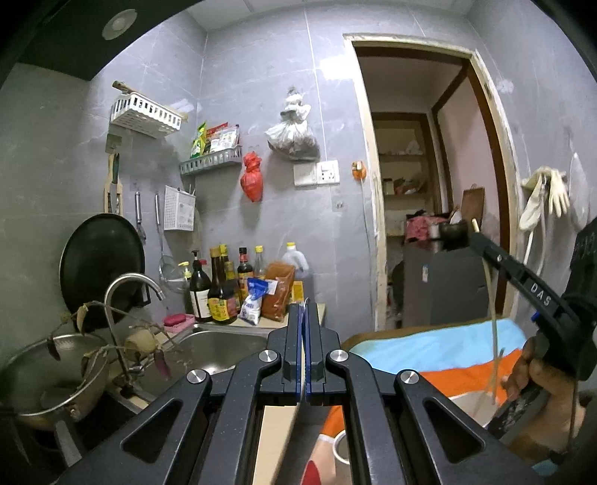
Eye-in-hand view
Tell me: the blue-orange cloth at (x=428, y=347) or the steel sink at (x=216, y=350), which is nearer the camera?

the blue-orange cloth

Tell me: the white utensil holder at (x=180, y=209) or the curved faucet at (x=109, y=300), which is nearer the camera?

the curved faucet

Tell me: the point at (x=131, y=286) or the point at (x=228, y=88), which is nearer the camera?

the point at (x=131, y=286)

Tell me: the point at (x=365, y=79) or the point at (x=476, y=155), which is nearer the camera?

the point at (x=476, y=155)

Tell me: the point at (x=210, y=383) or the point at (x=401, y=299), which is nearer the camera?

the point at (x=210, y=383)

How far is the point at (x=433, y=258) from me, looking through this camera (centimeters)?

approx. 113.8 cm

